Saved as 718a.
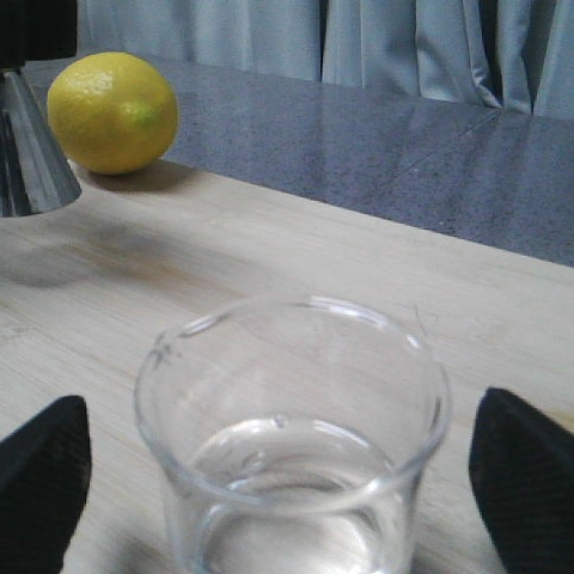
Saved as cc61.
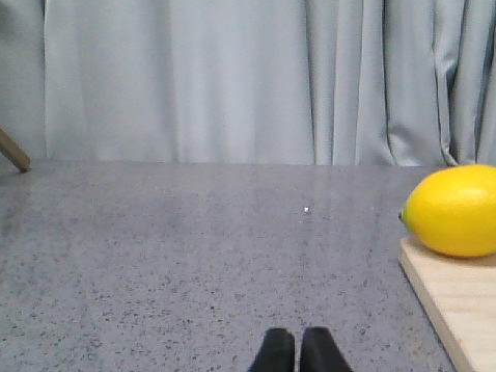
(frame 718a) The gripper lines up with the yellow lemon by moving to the left.
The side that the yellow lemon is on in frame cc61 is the right.
